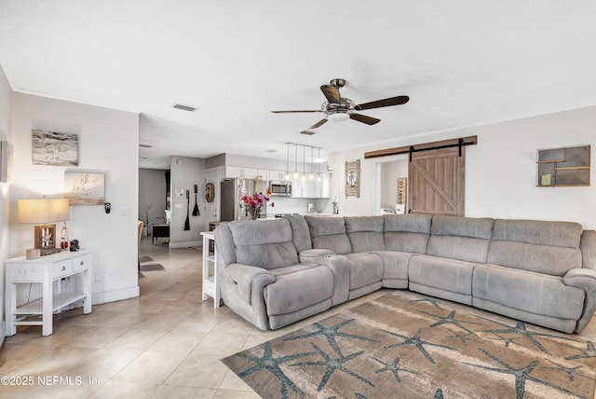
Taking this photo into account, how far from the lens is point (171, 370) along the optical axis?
222cm

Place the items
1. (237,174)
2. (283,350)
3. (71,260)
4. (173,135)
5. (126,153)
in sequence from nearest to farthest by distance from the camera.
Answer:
1. (283,350)
2. (71,260)
3. (126,153)
4. (173,135)
5. (237,174)

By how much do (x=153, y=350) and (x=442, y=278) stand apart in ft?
11.9

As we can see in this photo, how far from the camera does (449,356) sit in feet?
8.09

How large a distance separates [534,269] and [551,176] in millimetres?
1317

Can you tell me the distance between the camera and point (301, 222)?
4.19 meters

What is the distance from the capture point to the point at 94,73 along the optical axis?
276 cm

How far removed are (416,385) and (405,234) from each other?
123 inches

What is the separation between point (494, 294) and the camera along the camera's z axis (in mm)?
3445

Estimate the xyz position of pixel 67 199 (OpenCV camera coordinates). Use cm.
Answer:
(-275, -1, 335)

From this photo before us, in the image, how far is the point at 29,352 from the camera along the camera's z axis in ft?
8.11

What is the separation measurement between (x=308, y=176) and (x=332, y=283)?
371 cm

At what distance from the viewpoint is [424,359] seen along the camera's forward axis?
95.3 inches

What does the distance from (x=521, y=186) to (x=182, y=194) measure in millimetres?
7719

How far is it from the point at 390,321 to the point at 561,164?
3.17 metres

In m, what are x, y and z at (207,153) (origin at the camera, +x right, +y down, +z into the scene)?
(-2.45, -1.24, 7.57)

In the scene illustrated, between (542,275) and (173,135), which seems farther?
(173,135)

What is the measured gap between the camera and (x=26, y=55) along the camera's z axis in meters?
2.44

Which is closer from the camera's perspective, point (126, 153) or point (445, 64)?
point (445, 64)

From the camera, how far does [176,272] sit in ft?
17.3

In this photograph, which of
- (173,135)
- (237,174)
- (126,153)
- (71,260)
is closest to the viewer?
(71,260)

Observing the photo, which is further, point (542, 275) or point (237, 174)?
point (237, 174)

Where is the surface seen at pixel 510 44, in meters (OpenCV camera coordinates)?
(1.69, -1.23, 2.23)
